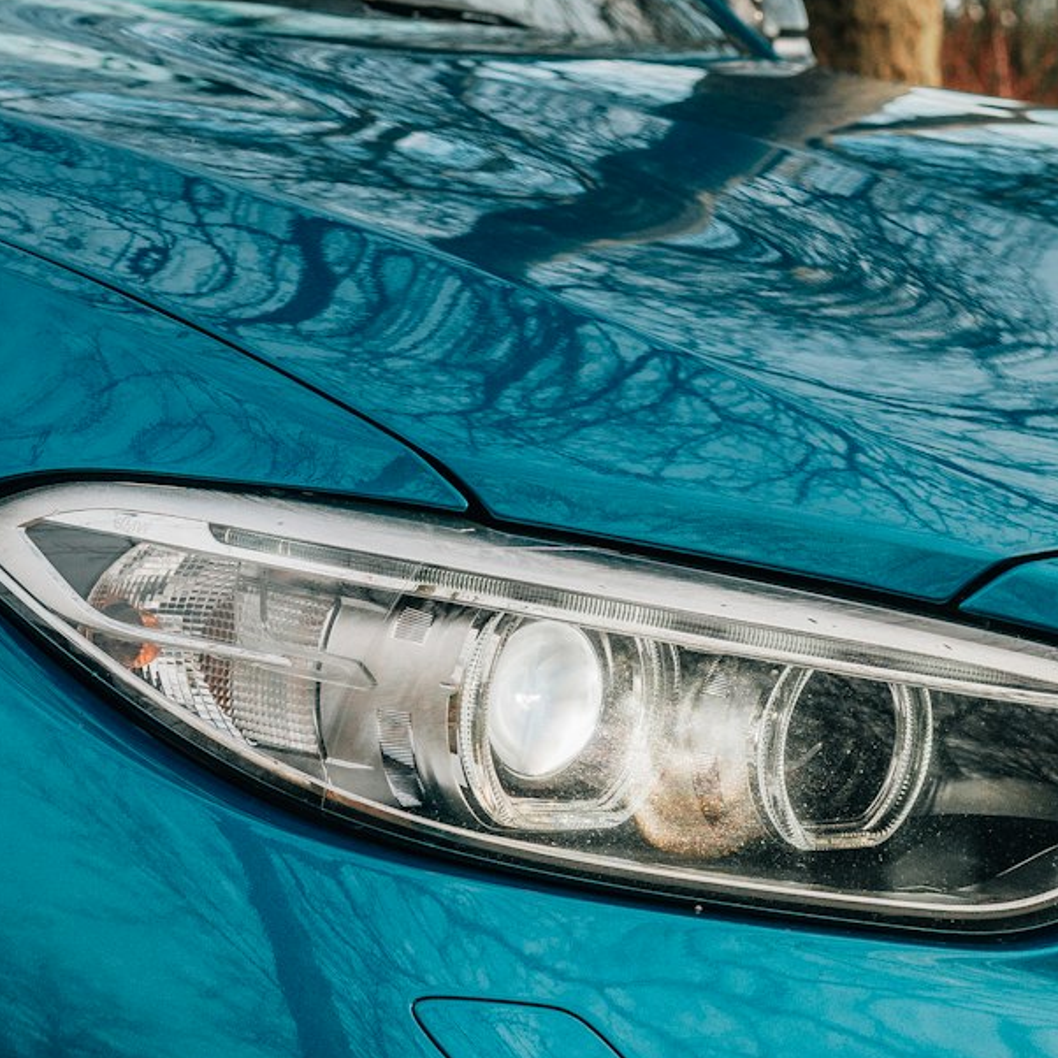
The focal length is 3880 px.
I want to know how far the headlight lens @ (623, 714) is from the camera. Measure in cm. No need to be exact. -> The headlight lens @ (623, 714) appears at a camera distance of 162 cm.
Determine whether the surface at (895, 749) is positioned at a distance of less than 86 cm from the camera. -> No.
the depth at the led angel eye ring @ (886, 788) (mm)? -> The led angel eye ring @ (886, 788) sits 1624 mm from the camera.
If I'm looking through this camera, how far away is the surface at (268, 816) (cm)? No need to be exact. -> The estimated depth of the surface at (268, 816) from the camera is 158 cm.
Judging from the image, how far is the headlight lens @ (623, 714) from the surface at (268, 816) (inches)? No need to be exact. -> The headlight lens @ (623, 714) and the surface at (268, 816) sit about 6 in from each other.
